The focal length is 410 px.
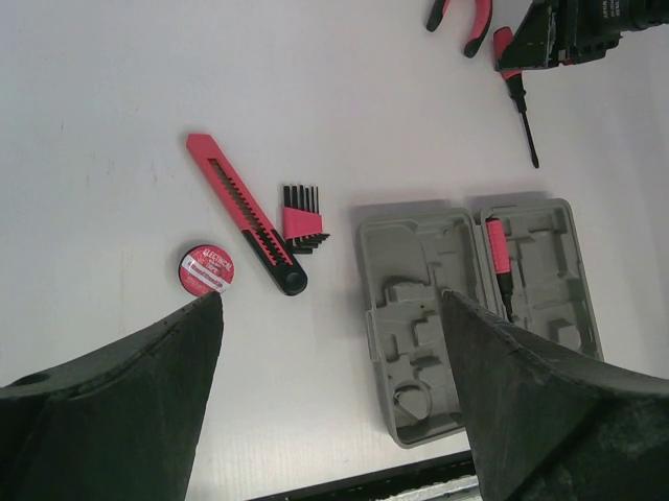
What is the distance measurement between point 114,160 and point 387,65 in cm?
27.6

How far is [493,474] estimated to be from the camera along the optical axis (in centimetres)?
10.1

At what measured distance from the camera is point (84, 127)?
319 mm

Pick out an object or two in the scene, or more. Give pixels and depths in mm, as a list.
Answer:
- utility knife (246, 214): 340 mm

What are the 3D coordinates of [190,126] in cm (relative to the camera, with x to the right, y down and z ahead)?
(-12.5, -10.7, 34.6)

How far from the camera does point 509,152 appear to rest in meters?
0.453

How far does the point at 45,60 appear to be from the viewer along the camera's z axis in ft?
1.042

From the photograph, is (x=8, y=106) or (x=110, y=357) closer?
(x=110, y=357)

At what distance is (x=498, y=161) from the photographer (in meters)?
0.446

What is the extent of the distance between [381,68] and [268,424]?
0.355 meters

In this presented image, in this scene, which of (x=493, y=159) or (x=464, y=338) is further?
(x=493, y=159)

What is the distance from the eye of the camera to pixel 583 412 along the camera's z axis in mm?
64

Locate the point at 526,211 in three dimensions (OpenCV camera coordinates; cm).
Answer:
(19.9, -4.2, 42.8)

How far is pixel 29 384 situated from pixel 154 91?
330mm

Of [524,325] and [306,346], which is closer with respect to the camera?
[306,346]

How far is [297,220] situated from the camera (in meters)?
0.358

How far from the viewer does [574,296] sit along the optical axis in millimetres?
436

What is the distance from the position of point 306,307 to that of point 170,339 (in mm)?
256
